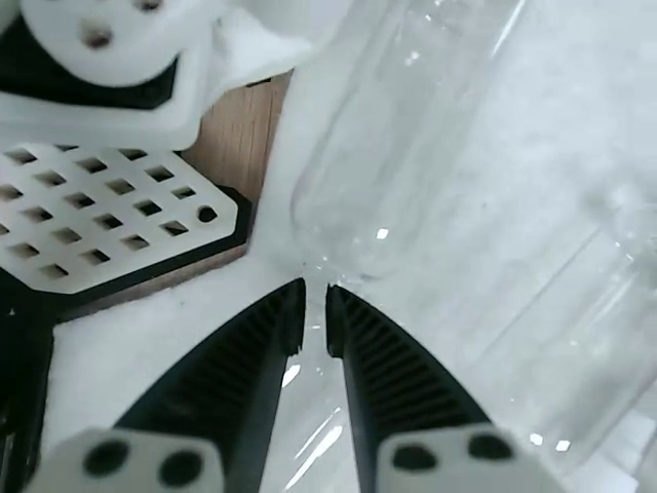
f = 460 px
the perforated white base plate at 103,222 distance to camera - 5.6 inches.
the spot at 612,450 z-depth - 7.2 inches.
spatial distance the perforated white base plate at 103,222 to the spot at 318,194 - 2.7 inches.
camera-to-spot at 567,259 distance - 7.3 inches.
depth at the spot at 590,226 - 7.4 inches.
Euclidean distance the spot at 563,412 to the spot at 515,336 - 1.4 inches.
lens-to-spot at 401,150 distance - 6.8 inches.
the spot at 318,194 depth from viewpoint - 6.5 inches.
